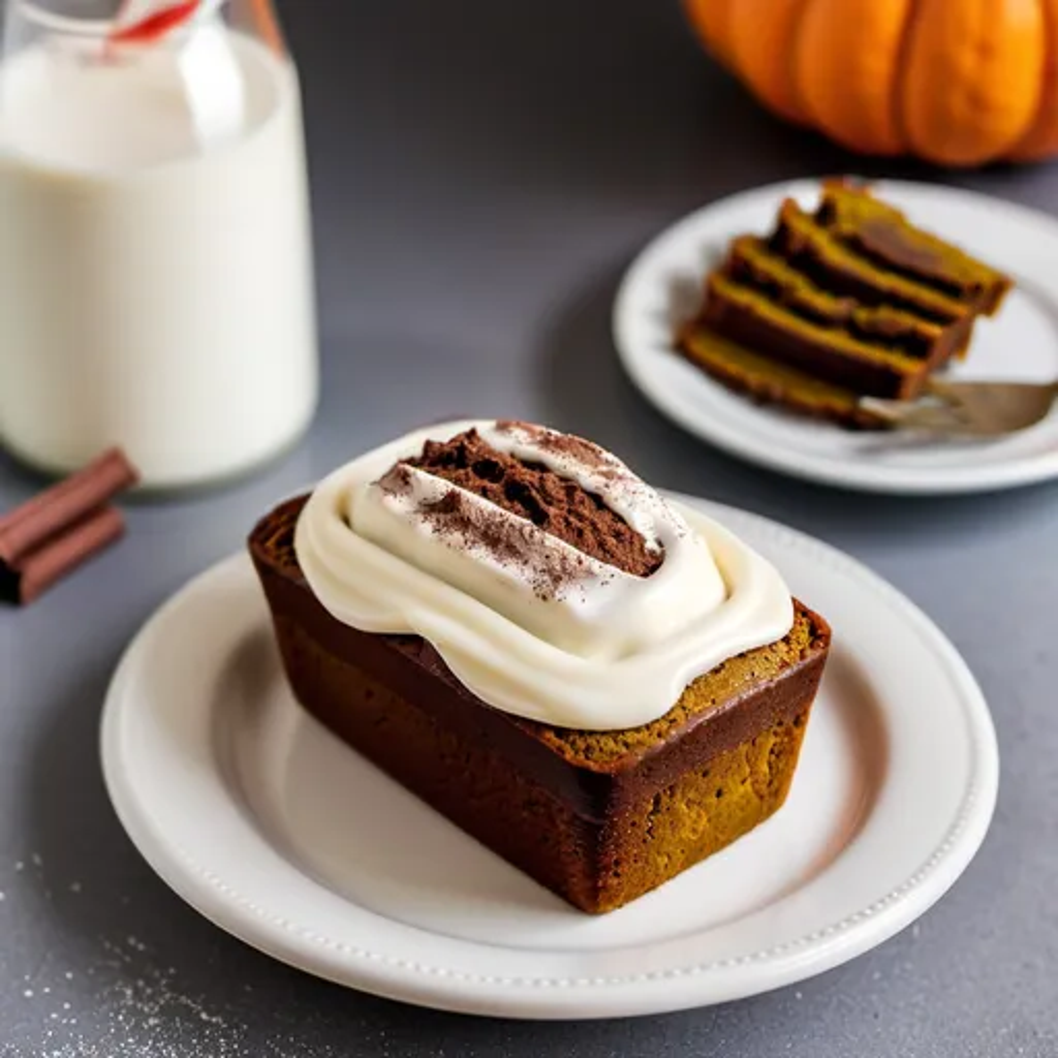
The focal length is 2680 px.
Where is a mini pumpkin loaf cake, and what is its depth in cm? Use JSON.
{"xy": [544, 649], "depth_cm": 57.5}
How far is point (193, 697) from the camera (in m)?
0.648
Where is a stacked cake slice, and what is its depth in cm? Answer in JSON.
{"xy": [837, 306], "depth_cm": 78.2}
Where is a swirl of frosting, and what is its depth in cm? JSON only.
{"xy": [536, 581], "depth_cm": 58.4}
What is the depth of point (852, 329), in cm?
78.5
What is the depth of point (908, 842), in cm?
60.0
